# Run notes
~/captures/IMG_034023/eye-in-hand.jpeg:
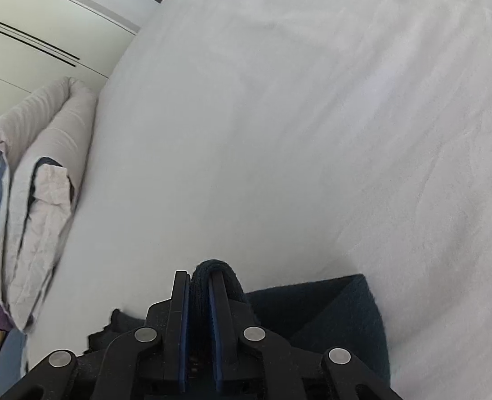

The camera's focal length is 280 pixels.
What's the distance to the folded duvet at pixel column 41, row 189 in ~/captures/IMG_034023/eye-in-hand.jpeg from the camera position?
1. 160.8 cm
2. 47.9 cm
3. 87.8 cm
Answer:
2.
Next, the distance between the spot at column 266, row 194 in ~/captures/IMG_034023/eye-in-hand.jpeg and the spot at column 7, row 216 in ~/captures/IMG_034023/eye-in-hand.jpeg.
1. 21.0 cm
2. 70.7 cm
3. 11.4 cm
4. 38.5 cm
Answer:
2.
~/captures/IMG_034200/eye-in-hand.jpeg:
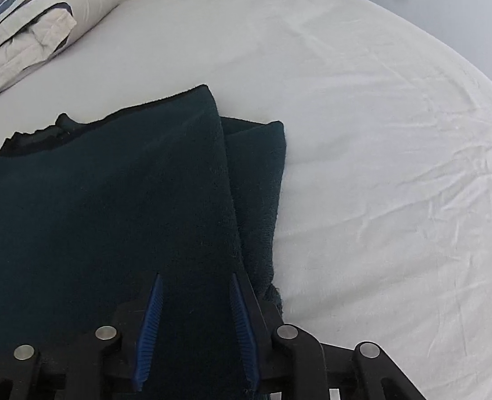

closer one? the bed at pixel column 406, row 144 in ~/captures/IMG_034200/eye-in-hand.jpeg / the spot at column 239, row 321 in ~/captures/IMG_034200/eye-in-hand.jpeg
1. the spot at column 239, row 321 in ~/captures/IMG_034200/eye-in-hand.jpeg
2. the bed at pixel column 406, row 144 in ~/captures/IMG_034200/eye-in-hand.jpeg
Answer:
1.
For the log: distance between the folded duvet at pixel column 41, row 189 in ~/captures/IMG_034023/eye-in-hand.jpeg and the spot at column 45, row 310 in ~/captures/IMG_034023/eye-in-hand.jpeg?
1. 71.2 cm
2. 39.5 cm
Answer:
2.
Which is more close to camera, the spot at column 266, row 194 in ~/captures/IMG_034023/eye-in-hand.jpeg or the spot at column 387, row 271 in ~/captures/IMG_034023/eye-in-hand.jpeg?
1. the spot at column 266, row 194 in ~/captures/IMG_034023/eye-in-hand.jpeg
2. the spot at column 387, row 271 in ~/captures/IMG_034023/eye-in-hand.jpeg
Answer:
2.
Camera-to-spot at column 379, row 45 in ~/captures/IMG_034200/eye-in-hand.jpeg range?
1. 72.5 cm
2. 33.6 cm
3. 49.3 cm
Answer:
2.
